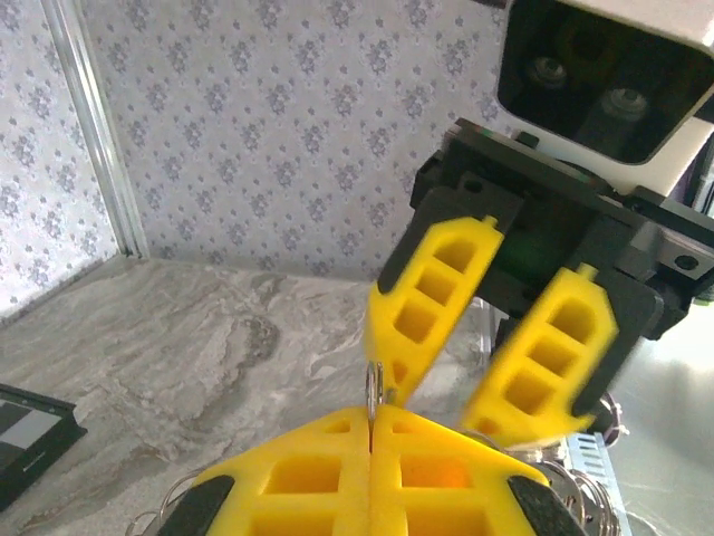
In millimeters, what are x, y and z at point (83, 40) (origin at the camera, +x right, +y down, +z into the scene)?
(-484, -394, 749)

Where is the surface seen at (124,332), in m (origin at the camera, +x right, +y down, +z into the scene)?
(-0.357, 0.095, 0.652)

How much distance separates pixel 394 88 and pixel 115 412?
59.3 cm

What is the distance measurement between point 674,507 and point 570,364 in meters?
0.425

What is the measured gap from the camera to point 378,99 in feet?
2.285

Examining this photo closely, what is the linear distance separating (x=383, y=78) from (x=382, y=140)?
0.095m

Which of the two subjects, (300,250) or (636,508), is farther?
(300,250)

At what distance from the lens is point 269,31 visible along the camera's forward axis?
684mm

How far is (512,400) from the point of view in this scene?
12.2 cm

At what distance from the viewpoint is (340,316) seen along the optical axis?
0.682m

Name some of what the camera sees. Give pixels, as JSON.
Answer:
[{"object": "keyring", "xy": [374, 391]}]

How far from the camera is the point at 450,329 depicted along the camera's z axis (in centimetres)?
12.5

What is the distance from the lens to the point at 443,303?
13.0cm

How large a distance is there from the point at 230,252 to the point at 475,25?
60.9cm

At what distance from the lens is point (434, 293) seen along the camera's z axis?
0.131m

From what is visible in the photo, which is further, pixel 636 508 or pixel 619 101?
pixel 636 508

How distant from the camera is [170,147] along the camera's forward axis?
82.2 centimetres

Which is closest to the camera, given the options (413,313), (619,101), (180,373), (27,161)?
(619,101)
